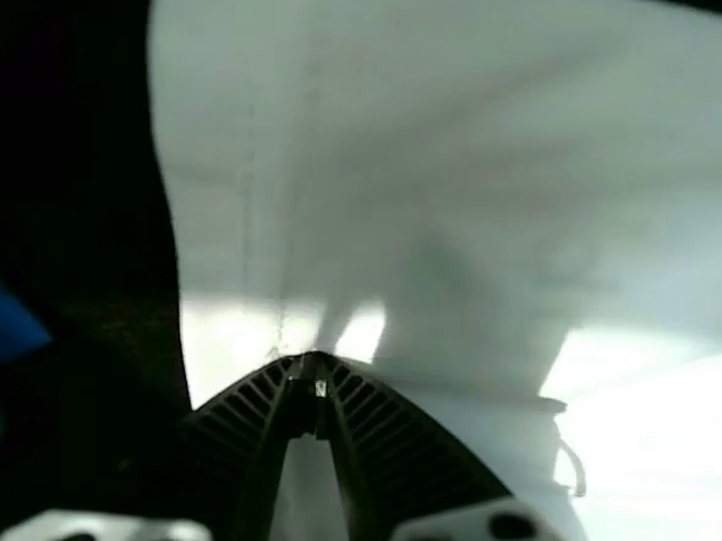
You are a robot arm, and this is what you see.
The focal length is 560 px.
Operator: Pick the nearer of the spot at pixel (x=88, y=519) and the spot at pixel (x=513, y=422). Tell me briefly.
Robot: The spot at pixel (x=88, y=519).
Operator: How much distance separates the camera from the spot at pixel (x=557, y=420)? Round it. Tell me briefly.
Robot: Somewhere near 14 centimetres.
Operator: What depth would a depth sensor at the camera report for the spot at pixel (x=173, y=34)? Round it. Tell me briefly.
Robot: 11 centimetres.
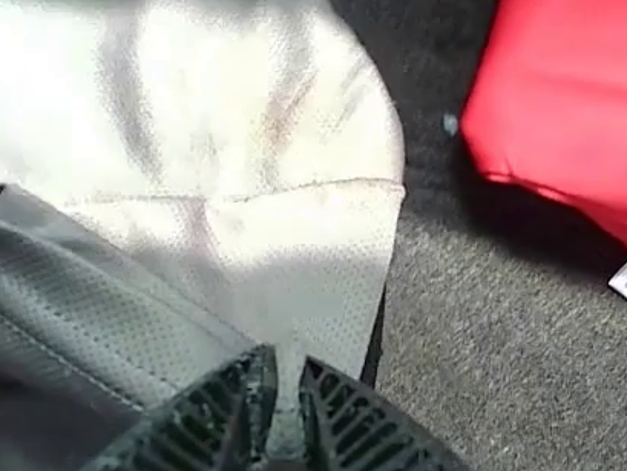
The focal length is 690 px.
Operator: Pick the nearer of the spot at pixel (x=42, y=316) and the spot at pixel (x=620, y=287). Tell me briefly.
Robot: The spot at pixel (x=42, y=316).
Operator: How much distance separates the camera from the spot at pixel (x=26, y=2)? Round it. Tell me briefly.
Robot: Somewhere near 21 centimetres.
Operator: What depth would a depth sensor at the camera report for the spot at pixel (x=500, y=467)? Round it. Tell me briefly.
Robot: 24 centimetres.
